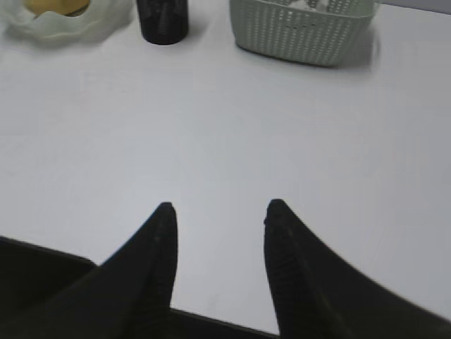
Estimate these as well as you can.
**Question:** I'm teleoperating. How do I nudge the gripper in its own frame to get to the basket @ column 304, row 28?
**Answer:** Right: 11.3 centimetres; up: 3.7 centimetres; forward: 38.5 centimetres

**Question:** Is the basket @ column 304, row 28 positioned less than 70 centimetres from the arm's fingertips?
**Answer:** Yes

